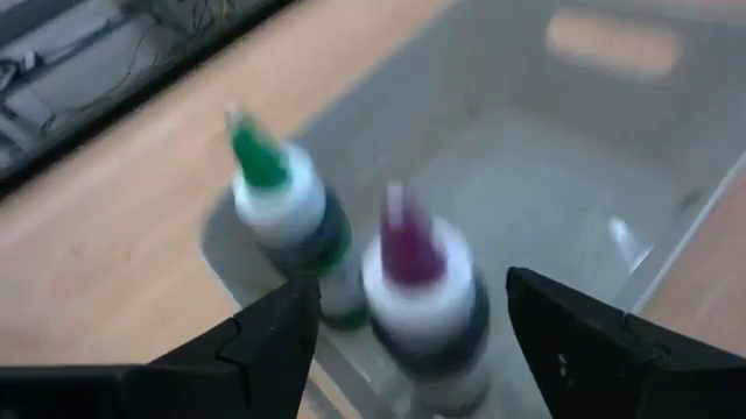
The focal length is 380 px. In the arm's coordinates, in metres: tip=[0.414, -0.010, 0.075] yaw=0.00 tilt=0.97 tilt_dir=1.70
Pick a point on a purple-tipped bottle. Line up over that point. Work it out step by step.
Purple-tipped bottle: pixel (426, 285)
Where the gripper would land: (410, 279)
Offset right in the picture ≈ 0.005 m
Offset up in the picture ≈ -0.010 m
Picture right, in the arm's axes = (cos(yaw), sin(yaw)) = (cos(0.00), sin(0.00)) = (1.000, 0.000)
Picture up, in the arm's axes = (-sin(yaw), cos(yaw)) = (0.000, 1.000)
Move = offset right * picture right + offset up * picture up = 0.005 * (1.000, 0.000) + (-0.010) * (0.000, 1.000) = (0.005, -0.010) m
New position = tip + move = (0.414, -0.010) + (0.005, -0.010) = (0.419, -0.020) m
Length of the move = sqrt(0.005^2 + (-0.010)^2) = 0.011 m
Already lined up (within 0.02 m)? 0.011 < 0.02, so yes
